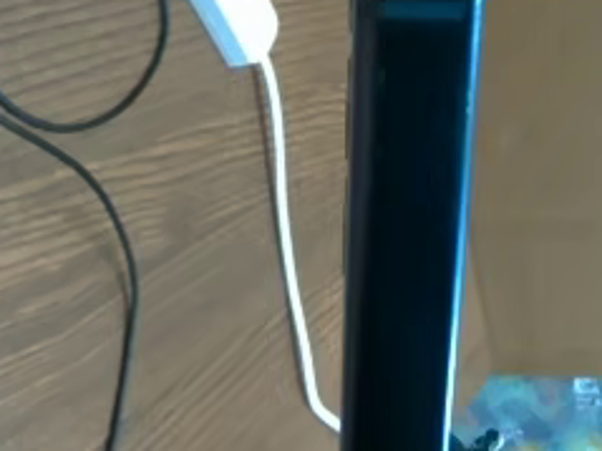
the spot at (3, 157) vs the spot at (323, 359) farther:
The spot at (323, 359).
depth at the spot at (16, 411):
468 mm.
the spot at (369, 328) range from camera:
62 mm.
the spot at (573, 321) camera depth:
1023 mm.
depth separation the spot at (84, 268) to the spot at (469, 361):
515 mm.
